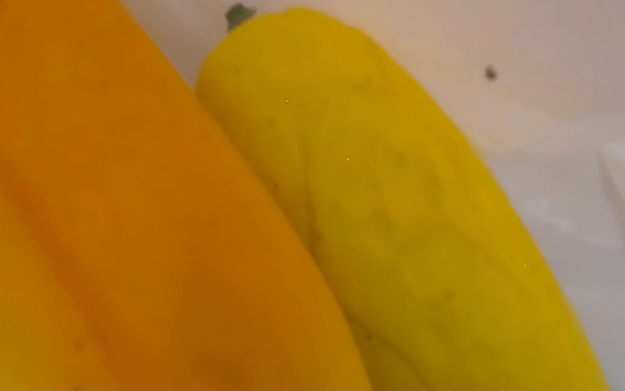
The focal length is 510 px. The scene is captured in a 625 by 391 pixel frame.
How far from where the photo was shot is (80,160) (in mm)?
73

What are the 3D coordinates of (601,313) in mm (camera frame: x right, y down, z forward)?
(86, 34, 152)

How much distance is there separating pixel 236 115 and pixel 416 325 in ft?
0.170

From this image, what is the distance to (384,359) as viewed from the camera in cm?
9.4

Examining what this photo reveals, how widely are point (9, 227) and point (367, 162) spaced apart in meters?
0.061

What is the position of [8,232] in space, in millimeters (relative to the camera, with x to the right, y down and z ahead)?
(-40, 5, 66)

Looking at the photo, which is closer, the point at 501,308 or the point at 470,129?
the point at 501,308

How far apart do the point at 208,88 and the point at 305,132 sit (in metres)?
0.023

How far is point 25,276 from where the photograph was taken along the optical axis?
0.214ft

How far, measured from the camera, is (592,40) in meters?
0.181

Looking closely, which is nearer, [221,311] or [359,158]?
[221,311]

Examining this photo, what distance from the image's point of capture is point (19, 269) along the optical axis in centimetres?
6.5

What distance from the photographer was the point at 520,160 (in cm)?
15.6

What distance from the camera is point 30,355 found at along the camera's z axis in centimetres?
6.3

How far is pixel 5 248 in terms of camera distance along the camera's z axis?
0.213ft

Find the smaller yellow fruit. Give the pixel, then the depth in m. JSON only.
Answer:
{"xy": [420, 285], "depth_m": 0.095}

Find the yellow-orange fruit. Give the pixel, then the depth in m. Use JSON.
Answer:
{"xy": [36, 223], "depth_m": 0.068}

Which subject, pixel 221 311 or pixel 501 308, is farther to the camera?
pixel 501 308
